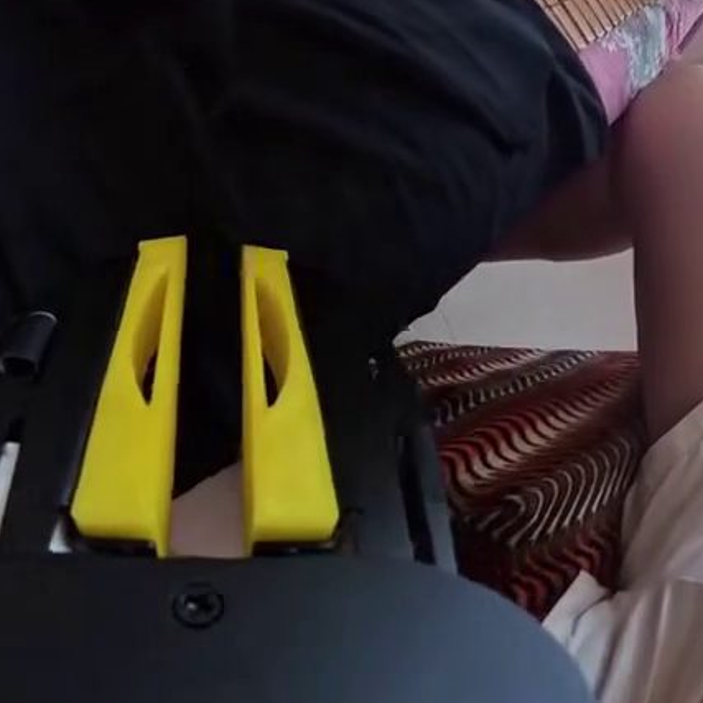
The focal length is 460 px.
Query: what depth is point column 15, row 274 at
Use mm.
Result: 157 mm
Query: what depth is point column 247, row 12 at
Use mm.
Result: 198 mm
Query: what depth is point column 557, row 491 at
Use mm.
Result: 346 mm
Query: what depth is point column 7, row 114 at
Use mm.
Result: 148 mm
Query: what depth is point column 343, row 50 at
Use mm.
Result: 226 mm
Query: what depth is point column 605, row 448 at
Use mm.
Result: 386 mm
Query: Please give distance of point column 343, row 50 from point column 15, row 274. Use mm.
Result: 210 mm
Query: How far is point column 270, row 511 from me, looking through this camera? Use mm.
Result: 69 mm
